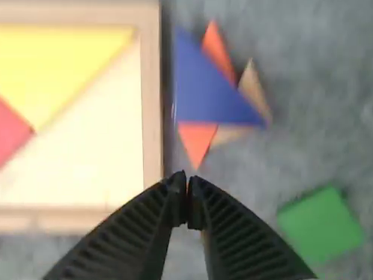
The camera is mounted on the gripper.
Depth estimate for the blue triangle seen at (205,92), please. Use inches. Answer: It's roughly 6.5 in from the lens.
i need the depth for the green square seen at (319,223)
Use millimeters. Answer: 182 mm from the camera.
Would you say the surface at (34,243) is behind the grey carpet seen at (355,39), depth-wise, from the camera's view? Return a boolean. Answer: true
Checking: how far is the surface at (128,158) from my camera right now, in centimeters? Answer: Approximately 18.6 cm.
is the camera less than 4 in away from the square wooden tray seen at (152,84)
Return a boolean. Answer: false
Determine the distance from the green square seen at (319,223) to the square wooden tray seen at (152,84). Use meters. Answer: About 0.115 m, straight-line.
